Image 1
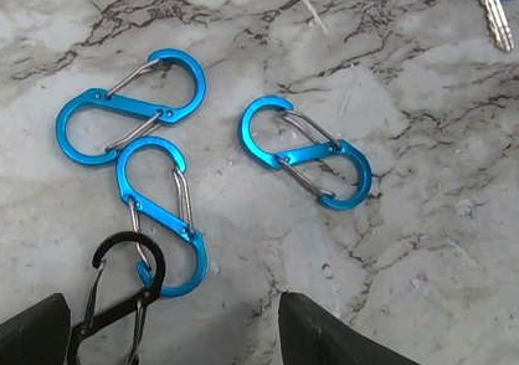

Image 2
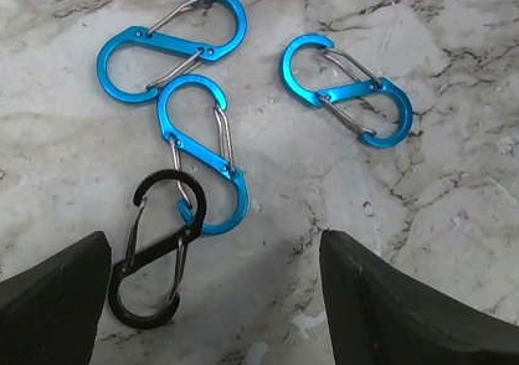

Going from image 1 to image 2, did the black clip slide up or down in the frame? up
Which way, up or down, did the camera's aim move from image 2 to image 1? up
